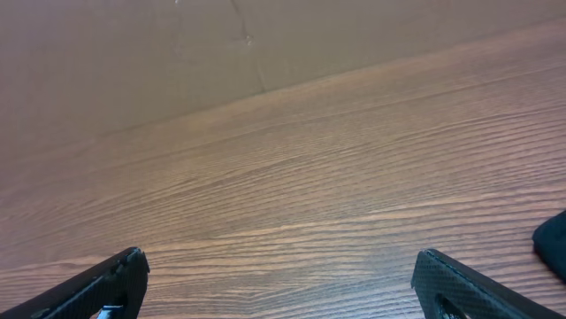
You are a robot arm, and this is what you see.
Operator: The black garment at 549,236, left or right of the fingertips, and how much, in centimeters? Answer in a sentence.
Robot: The left-right offset of the black garment at 549,236 with respect to the end effector is 21.0 cm right.
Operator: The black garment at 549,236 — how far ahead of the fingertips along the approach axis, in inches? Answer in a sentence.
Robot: Looking down the gripper's axis, the fingertips are behind the black garment at 549,236 by 4.2 in.
